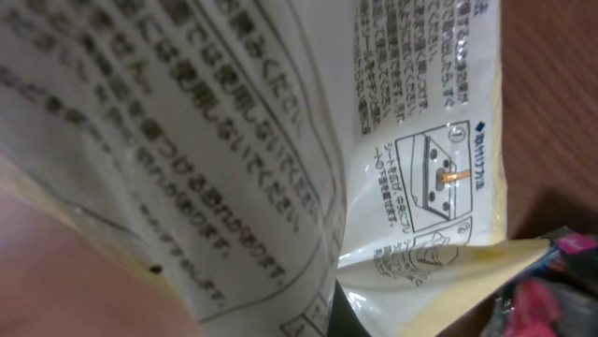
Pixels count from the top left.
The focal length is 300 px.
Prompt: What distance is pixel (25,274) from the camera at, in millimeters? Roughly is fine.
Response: From the viewpoint of this photo, pixel (25,274) is 185 mm away.

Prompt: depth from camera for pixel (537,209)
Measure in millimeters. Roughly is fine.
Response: From the viewpoint of this photo, pixel (537,209) is 161 mm away.

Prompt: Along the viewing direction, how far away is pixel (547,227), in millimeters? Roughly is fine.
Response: Along the camera's viewing axis, pixel (547,227) is 163 mm out.

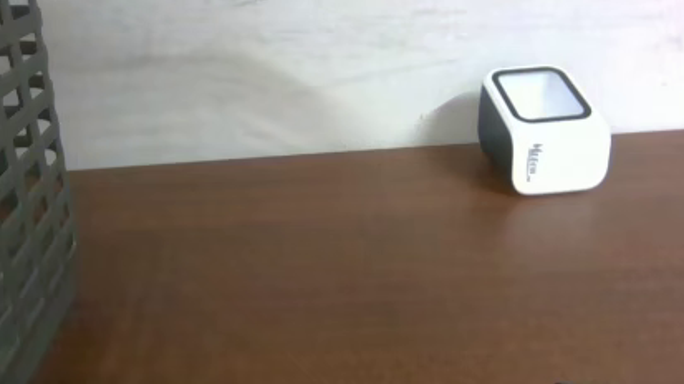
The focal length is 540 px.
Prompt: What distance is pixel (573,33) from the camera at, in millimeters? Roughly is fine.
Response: From the viewpoint of this photo, pixel (573,33) is 608 mm away.

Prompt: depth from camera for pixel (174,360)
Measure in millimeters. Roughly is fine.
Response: From the viewpoint of this photo, pixel (174,360) is 337 mm away.

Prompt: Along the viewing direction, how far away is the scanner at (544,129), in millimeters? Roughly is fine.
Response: Along the camera's viewing axis, the scanner at (544,129) is 508 mm out.

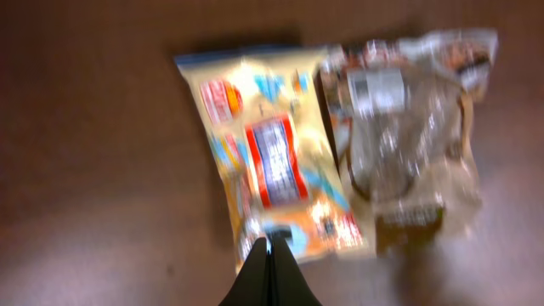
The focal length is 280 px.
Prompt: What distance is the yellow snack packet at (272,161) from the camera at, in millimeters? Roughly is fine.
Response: From the viewpoint of this photo, the yellow snack packet at (272,161) is 257 mm away.

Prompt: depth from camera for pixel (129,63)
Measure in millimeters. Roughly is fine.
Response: From the viewpoint of this photo, pixel (129,63) is 264 mm away.

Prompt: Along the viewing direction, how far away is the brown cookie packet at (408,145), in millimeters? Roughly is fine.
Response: Along the camera's viewing axis, the brown cookie packet at (408,145) is 273 mm out.

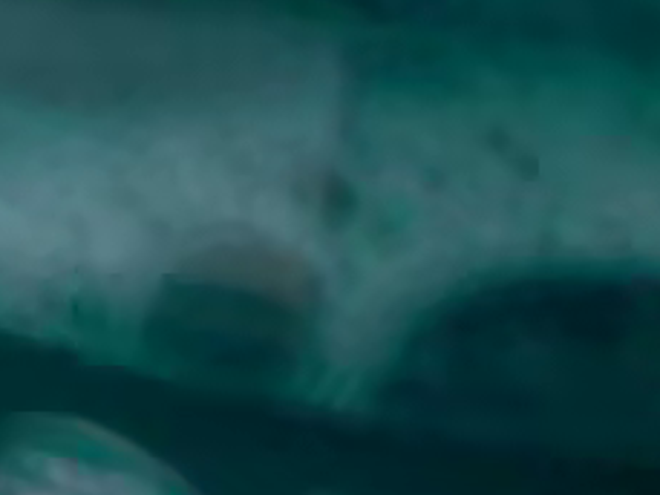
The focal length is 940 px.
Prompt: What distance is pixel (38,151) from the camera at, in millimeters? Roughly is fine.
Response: From the viewpoint of this photo, pixel (38,151) is 64 mm away.

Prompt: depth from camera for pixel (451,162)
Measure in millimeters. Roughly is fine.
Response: From the viewpoint of this photo, pixel (451,162) is 60 mm away.

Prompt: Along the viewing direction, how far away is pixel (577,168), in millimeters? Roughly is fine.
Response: Along the camera's viewing axis, pixel (577,168) is 60 mm out.

